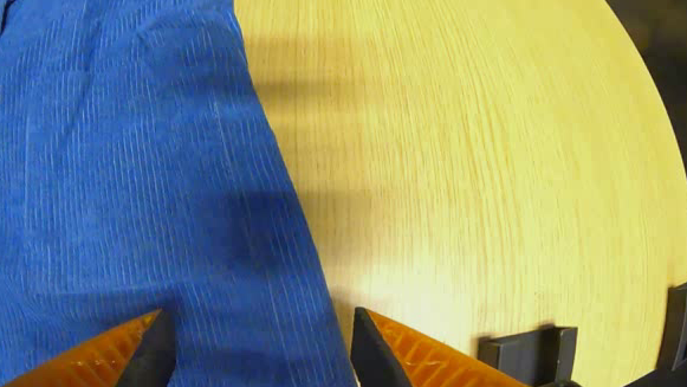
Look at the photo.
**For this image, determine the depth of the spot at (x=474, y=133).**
20.3 cm

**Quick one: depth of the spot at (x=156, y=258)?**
15.4 cm

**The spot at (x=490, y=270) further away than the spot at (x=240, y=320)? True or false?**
true

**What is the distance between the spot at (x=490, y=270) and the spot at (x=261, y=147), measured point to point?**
13.6 cm

